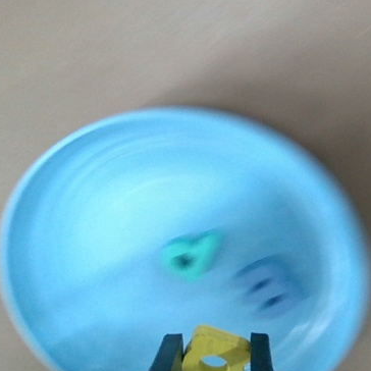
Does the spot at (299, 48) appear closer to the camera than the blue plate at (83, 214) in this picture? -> Yes.
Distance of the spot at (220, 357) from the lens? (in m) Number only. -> 0.145
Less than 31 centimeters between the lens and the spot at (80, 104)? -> Yes.
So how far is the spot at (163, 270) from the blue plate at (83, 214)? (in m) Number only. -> 0.055
